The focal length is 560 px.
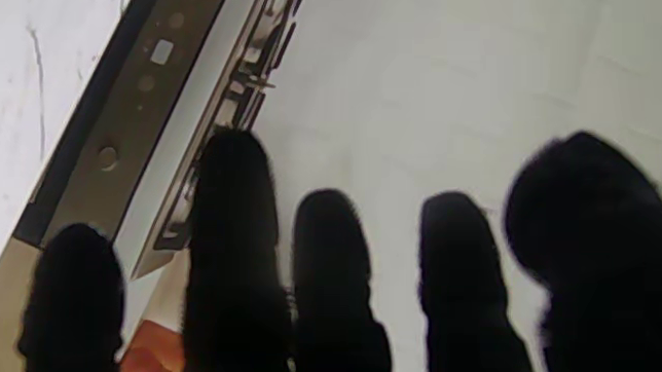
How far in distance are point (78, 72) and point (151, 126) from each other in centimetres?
11.6

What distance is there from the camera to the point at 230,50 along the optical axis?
21.87 inches

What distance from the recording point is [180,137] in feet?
1.802

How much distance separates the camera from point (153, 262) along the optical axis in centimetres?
54.3

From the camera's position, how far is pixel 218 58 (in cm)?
55.3

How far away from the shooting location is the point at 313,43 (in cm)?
59.9

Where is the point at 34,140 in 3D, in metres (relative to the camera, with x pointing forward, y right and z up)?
(0.431, -0.239, 0.037)

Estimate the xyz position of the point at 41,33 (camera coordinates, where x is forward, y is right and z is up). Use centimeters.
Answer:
(38.8, -20.7, 10.9)

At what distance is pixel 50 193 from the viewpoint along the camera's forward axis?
52.3cm

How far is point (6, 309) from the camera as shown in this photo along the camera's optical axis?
0.501 metres

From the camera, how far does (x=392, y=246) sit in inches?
23.89

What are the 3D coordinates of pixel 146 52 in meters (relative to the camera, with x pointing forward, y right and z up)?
(0.562, -0.188, 0.135)

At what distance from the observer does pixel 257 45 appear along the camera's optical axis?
21.95 inches
